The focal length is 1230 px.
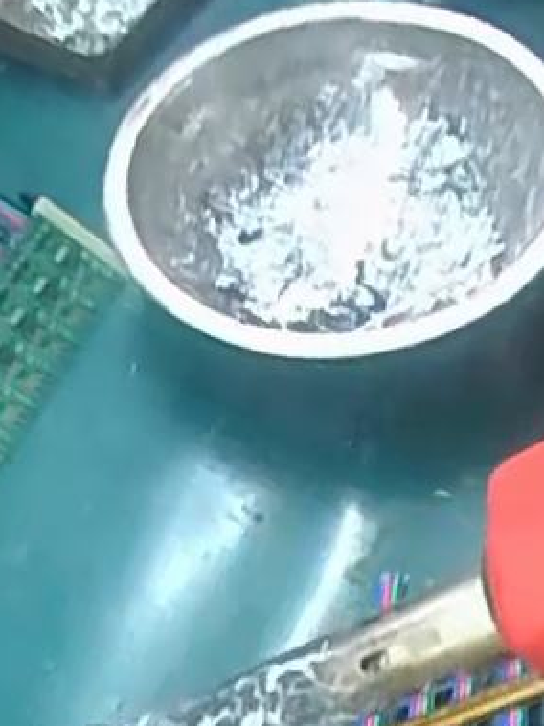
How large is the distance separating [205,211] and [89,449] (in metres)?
0.082

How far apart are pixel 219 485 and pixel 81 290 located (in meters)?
0.076

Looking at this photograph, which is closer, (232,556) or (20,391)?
(232,556)

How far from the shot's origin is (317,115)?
15.20 inches

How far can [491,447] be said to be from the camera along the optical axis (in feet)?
1.076

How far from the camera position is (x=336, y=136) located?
38.8cm

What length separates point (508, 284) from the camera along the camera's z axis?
0.308m

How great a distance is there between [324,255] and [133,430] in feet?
0.233

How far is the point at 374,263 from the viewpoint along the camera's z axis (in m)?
0.340

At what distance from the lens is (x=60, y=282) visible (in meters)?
0.363

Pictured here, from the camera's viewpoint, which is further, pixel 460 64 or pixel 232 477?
pixel 460 64

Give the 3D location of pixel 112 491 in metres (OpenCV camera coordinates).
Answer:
(-0.042, 0.034, 0.327)

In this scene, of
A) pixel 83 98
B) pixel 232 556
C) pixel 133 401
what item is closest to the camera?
pixel 232 556

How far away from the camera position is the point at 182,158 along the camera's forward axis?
0.371 metres

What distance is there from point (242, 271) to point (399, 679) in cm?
21.9

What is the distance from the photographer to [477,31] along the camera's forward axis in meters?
0.358

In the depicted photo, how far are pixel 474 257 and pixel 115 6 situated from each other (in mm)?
162

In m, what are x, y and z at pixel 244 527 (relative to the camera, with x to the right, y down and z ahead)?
(-0.007, 0.043, 0.318)

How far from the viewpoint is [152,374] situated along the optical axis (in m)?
0.350

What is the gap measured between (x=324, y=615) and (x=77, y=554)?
2.59 inches

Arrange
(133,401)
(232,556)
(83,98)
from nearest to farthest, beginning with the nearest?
(232,556) → (133,401) → (83,98)

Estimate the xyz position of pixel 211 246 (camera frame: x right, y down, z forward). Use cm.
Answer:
(-1.7, -3.4, 37.0)
